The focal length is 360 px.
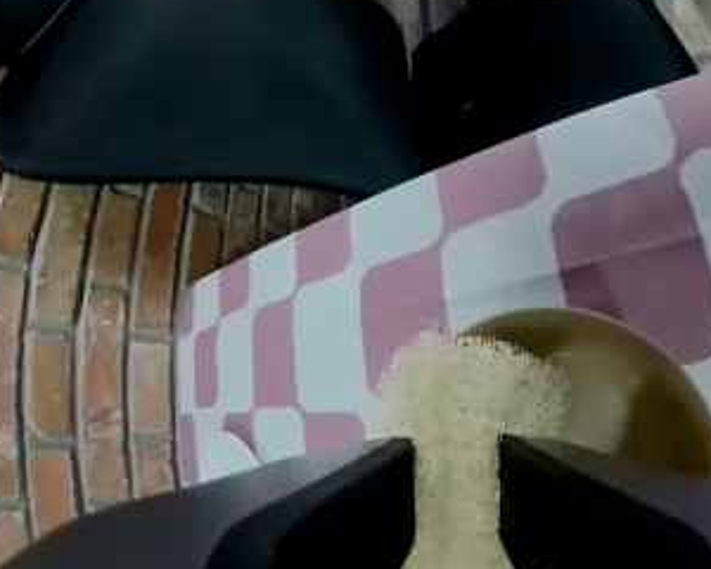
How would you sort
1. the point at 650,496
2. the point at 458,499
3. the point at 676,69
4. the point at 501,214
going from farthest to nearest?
1. the point at 676,69
2. the point at 501,214
3. the point at 458,499
4. the point at 650,496

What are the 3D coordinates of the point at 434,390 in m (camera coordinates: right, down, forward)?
(0.026, 0.036, 0.117)

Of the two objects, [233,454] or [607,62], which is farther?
[607,62]

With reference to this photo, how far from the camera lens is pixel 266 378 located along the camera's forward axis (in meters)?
0.317

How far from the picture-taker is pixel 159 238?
49.0cm

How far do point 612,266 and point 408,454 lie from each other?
0.395 feet

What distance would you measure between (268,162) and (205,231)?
19.4cm

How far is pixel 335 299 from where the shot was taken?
0.266m

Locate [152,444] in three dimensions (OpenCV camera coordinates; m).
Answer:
(-0.258, 0.195, 0.427)

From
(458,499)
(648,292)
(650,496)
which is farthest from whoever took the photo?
(648,292)

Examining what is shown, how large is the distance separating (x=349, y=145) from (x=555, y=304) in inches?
15.02

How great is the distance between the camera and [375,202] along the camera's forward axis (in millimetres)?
251

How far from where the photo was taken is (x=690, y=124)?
11.0 cm

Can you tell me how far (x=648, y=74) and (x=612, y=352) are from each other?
516 mm

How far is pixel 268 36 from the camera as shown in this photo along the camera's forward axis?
441 millimetres

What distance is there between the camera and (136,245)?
1.524 ft

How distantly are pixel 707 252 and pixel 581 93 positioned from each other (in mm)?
454

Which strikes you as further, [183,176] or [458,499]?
[183,176]

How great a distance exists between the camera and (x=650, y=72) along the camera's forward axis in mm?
346

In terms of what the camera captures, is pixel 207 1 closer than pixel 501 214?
No

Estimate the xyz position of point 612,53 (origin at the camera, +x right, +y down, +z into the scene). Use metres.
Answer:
(0.365, -0.355, 0.384)

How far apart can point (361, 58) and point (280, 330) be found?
1.523 ft

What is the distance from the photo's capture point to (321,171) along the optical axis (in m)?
0.428
